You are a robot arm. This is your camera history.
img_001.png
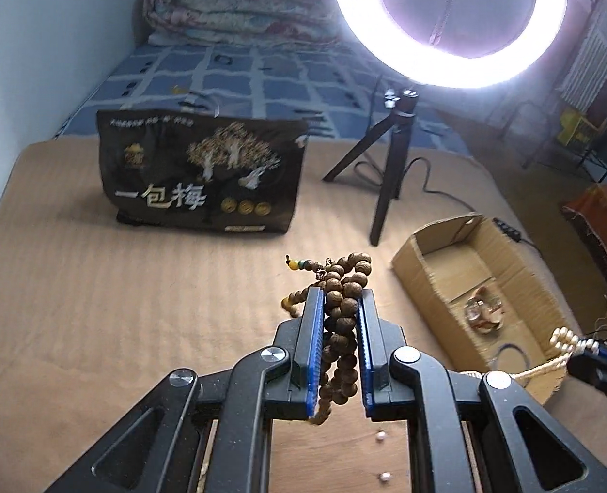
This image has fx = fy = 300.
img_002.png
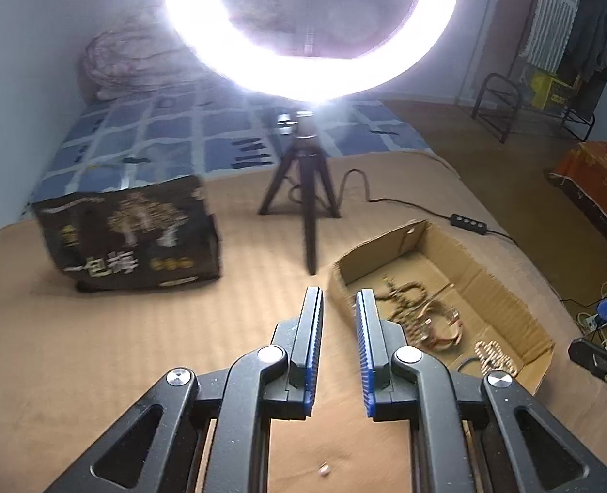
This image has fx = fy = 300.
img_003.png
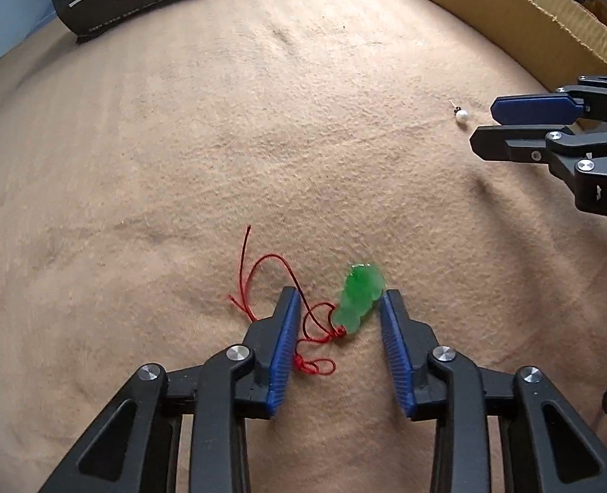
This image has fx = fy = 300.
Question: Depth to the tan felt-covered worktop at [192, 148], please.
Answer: Estimated at 0.144 metres.

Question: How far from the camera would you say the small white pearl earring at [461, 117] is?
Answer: It's roughly 0.146 metres from the lens.

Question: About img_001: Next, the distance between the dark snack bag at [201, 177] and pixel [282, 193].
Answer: About 0.090 metres.

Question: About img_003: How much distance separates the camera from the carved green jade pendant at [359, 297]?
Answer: About 0.121 metres.

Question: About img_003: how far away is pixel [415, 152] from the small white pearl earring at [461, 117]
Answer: 0.044 metres or so.

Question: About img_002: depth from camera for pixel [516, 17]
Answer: 1.213 metres.

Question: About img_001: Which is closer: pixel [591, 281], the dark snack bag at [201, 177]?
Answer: The dark snack bag at [201, 177], I think.

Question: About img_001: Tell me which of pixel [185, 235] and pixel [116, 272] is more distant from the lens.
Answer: Pixel [185, 235] is the more distant one.

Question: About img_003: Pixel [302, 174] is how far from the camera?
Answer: 0.138 metres or so.

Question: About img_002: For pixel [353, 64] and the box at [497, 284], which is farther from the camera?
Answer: Farther: the box at [497, 284]

